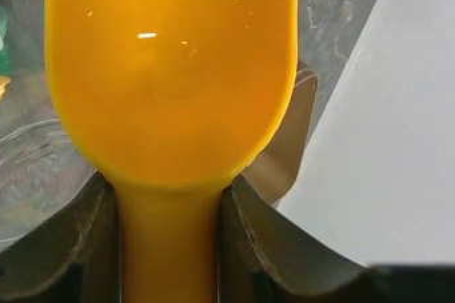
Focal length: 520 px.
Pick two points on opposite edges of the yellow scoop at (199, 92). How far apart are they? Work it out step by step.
Physical size ≈ 5.3 cm
Opposite edges: (51, 92), (290, 92)
Apparent size = 290 - 51 = 239 px
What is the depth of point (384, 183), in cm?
62.8
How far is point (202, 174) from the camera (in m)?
0.114
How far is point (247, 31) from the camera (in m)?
0.108
